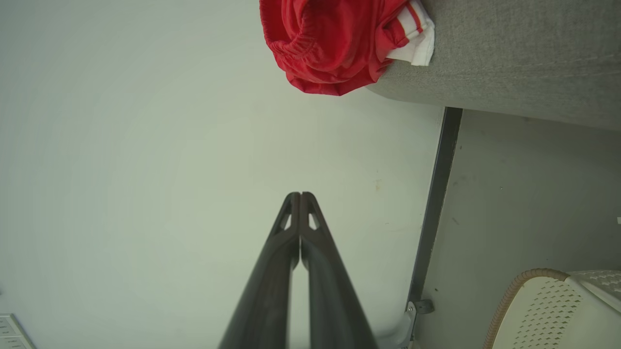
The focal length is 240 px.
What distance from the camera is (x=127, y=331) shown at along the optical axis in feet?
2.465

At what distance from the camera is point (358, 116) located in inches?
21.93

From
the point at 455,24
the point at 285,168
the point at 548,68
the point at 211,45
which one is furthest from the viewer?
the point at 285,168

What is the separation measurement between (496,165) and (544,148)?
0.343 feet

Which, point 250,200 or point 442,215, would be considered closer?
point 250,200

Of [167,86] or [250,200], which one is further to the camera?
[250,200]

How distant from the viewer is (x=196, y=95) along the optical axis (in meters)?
0.493

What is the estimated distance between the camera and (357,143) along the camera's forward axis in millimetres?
587

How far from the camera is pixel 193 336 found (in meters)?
0.807

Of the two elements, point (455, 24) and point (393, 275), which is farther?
point (393, 275)

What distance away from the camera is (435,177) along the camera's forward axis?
654 mm

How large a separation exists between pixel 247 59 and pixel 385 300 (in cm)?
84.9

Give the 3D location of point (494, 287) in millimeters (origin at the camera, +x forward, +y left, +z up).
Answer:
(549, -422, -222)

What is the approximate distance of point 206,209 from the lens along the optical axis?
0.611 meters

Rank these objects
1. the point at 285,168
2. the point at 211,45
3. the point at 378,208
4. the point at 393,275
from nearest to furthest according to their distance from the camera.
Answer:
the point at 211,45, the point at 285,168, the point at 378,208, the point at 393,275

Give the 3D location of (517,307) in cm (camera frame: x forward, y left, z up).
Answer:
(36.2, -31.8, -17.9)

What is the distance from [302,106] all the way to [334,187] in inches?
8.58

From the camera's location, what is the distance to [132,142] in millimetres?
514

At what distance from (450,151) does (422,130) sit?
0.109 metres

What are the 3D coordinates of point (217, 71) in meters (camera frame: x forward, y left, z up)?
(0.479, 0.192, 0.244)

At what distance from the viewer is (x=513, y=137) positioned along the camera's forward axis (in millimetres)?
472

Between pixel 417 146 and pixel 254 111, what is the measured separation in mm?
406

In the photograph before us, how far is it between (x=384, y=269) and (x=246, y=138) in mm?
590
